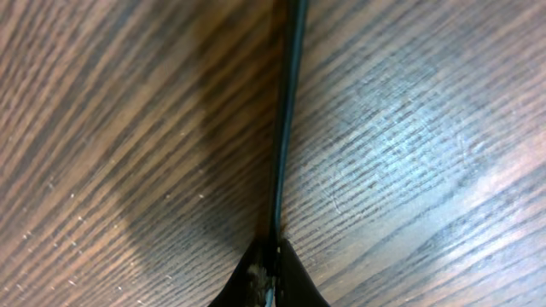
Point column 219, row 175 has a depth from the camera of 3.2 inches.
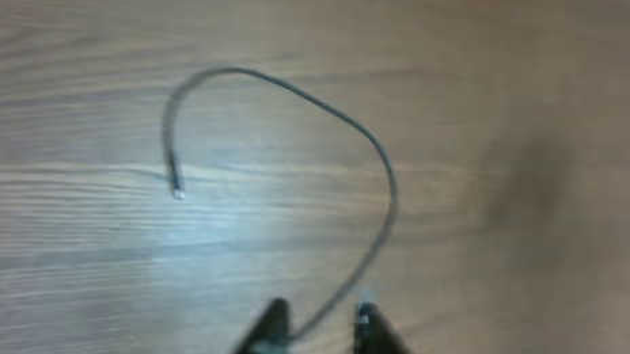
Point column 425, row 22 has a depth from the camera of 21.4 inches.
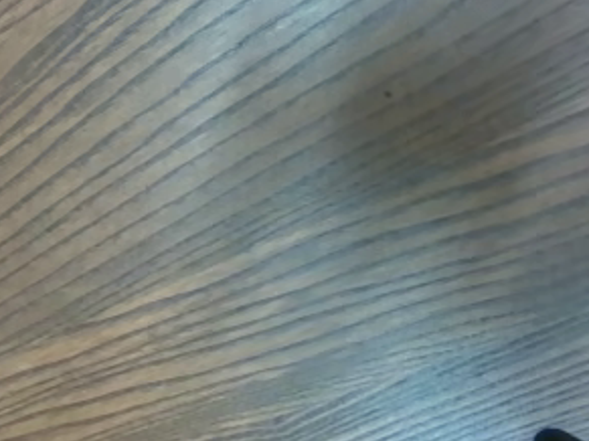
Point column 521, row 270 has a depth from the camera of 9.9 inches.
